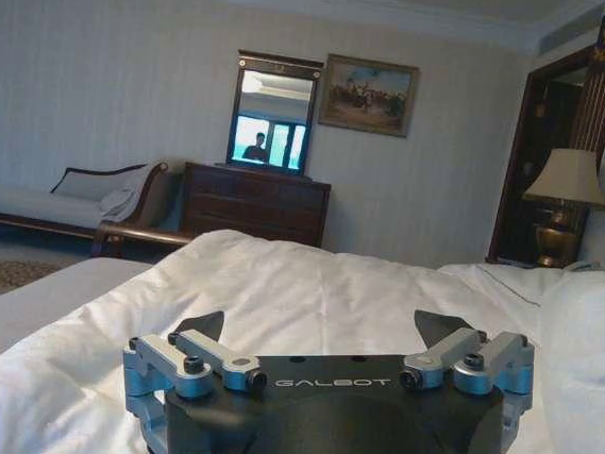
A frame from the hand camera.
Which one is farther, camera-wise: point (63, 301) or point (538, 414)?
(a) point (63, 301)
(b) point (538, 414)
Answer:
a
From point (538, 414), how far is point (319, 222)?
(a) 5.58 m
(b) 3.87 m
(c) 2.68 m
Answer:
c
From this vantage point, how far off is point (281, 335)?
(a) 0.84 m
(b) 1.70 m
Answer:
a
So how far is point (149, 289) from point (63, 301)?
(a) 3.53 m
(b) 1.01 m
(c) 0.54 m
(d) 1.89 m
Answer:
c
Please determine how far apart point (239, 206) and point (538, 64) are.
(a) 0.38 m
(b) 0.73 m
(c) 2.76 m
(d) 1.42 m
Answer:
c
